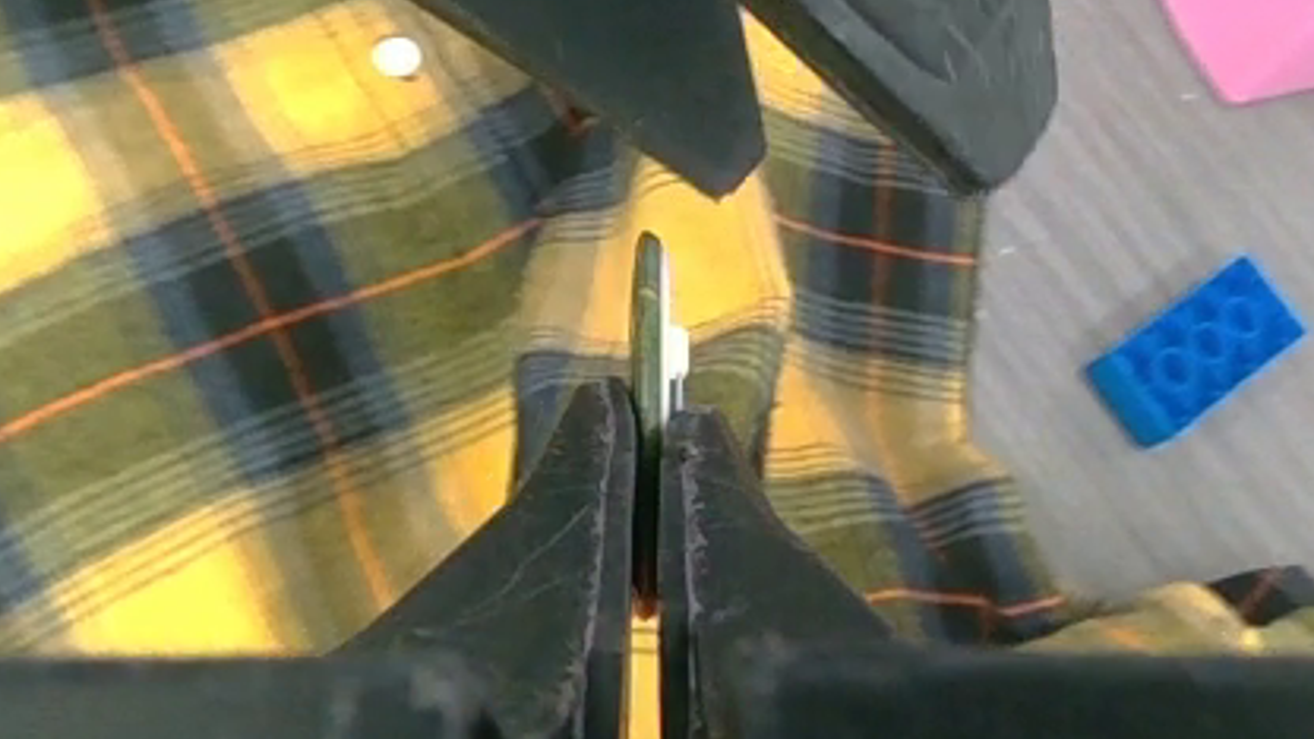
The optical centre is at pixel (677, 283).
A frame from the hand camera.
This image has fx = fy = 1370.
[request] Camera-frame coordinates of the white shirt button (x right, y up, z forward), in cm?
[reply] -8.3, 6.7, 41.0
